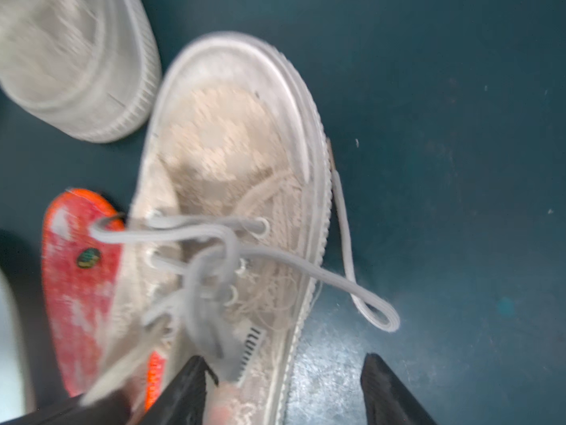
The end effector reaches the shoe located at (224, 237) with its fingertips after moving 21 mm left, 33 mm up and 33 mm forward.
